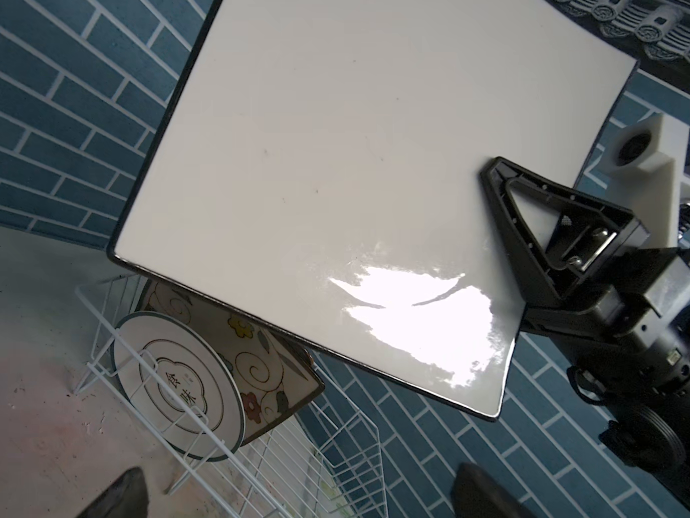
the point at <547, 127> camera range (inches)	8
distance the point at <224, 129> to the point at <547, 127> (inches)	7
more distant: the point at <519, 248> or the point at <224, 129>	point at <519, 248>
